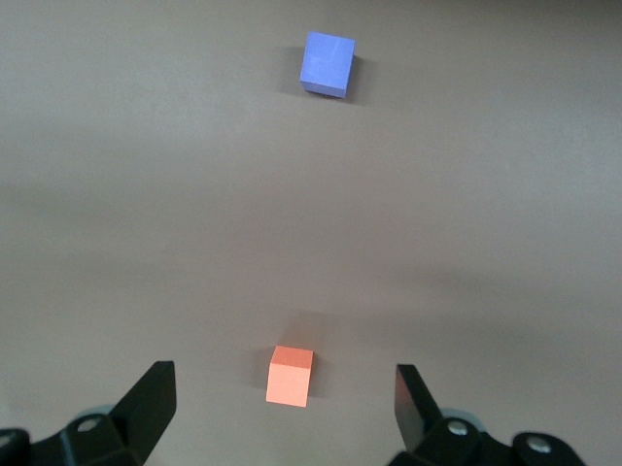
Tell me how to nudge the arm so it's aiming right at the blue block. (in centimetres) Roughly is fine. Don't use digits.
Right: three centimetres, up: twenty-five centimetres.

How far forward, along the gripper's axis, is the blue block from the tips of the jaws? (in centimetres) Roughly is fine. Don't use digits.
Thirty-three centimetres.

